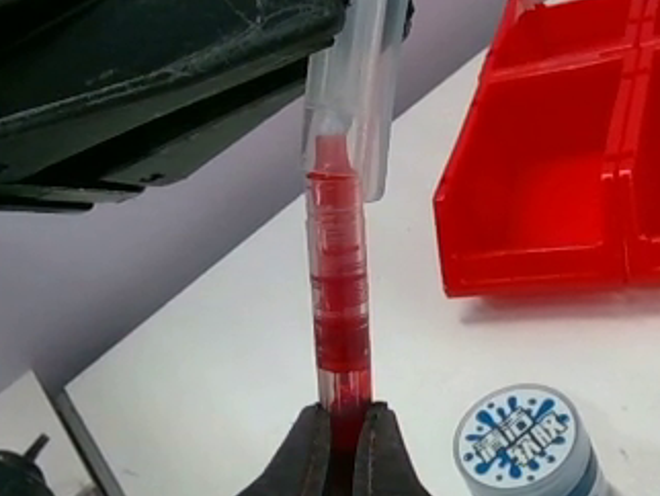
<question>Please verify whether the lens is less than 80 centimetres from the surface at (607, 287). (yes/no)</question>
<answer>Yes</answer>
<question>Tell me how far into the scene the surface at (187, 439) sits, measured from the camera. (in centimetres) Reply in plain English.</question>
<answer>Relative to the camera, the surface at (187, 439) sits at a depth of 58.6 centimetres.</answer>
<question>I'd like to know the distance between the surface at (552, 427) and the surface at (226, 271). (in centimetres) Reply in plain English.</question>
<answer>The surface at (226, 271) lies at a distance from the surface at (552, 427) of about 42.0 centimetres.</answer>
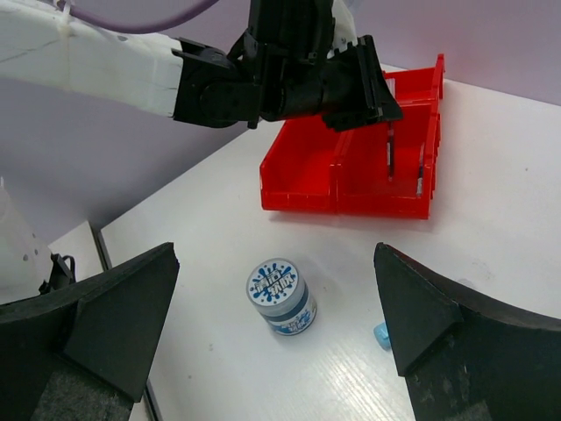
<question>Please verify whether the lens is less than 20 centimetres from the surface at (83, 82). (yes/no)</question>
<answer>No</answer>
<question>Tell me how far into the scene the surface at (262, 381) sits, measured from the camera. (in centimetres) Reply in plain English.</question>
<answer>Relative to the camera, the surface at (262, 381) sits at a depth of 37.8 centimetres.</answer>
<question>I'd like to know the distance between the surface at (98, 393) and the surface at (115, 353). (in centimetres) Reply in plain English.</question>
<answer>The surface at (115, 353) lies at a distance from the surface at (98, 393) of about 1.1 centimetres.</answer>
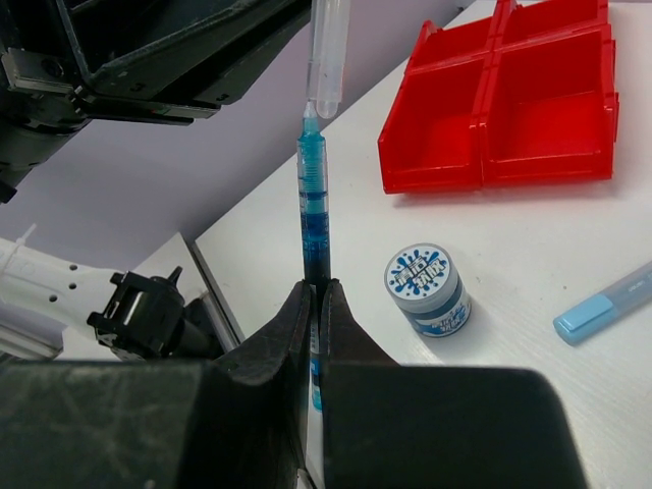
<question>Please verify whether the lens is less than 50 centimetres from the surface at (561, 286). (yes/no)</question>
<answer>Yes</answer>
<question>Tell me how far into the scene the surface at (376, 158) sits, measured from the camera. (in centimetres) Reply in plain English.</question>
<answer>Relative to the camera, the surface at (376, 158) sits at a depth of 60.0 centimetres.</answer>
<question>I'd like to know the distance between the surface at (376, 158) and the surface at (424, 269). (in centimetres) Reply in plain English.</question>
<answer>The surface at (424, 269) lies at a distance from the surface at (376, 158) of about 28.9 centimetres.</answer>
